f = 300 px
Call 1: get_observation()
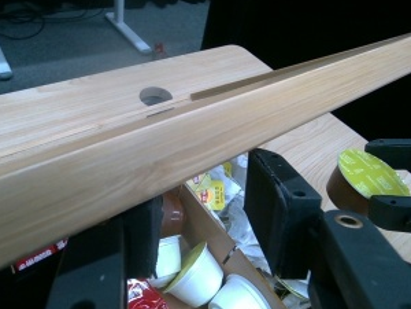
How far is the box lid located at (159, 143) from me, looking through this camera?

The box lid located at (159, 143) sits about 0.062m away.

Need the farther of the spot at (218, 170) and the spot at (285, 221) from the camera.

The spot at (218, 170), it's more distant.

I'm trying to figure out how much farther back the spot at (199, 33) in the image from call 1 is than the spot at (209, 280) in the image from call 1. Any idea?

By about 1.802m.

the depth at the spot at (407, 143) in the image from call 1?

It's about 0.235m away.

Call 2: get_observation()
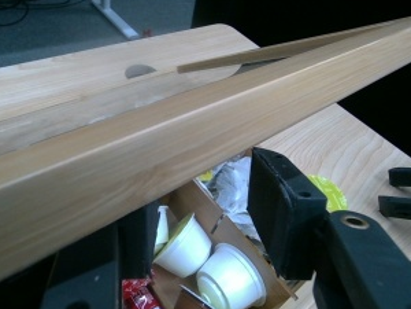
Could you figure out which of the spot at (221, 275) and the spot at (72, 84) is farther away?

Farther: the spot at (72, 84)

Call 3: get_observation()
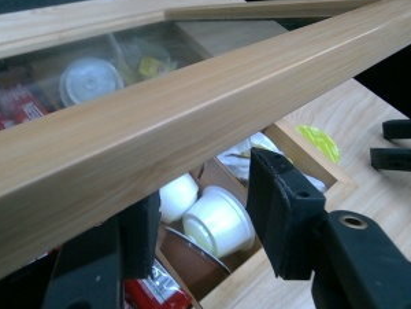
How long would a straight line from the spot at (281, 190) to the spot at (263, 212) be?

My estimate is 0.014m.

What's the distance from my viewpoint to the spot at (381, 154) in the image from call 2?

0.440m or so.

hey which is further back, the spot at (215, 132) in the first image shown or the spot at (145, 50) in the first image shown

I think the spot at (145, 50) in the first image shown.

